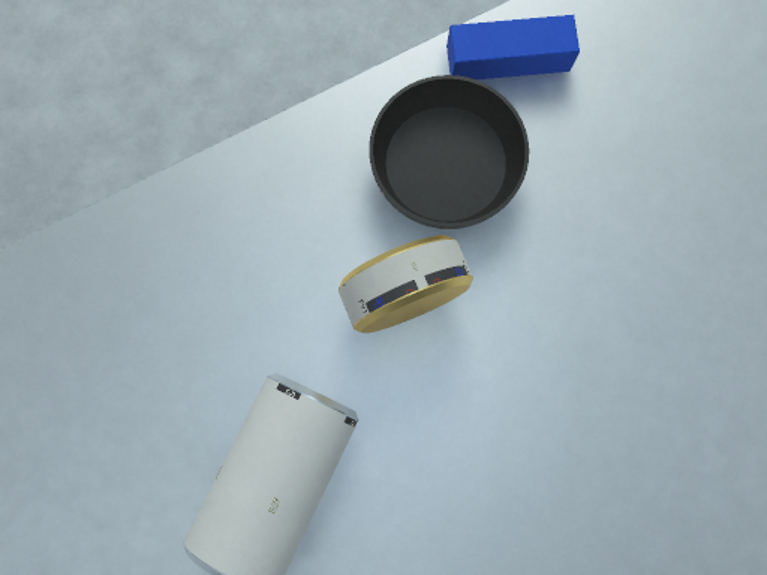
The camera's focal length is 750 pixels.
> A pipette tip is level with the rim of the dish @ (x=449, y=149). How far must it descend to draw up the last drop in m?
0.03
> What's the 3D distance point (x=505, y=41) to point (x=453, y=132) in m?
0.07
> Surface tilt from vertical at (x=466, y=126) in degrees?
90
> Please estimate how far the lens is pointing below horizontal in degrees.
79
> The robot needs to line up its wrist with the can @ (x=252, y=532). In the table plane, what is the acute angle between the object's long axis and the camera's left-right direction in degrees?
64
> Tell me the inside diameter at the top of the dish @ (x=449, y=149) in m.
0.11
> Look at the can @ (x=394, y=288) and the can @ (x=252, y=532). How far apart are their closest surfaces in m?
0.05
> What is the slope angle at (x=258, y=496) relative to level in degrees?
0
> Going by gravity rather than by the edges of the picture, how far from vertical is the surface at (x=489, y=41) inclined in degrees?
90
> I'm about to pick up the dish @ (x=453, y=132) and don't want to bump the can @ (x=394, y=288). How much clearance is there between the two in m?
0.01
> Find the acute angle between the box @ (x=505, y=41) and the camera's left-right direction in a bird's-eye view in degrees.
5
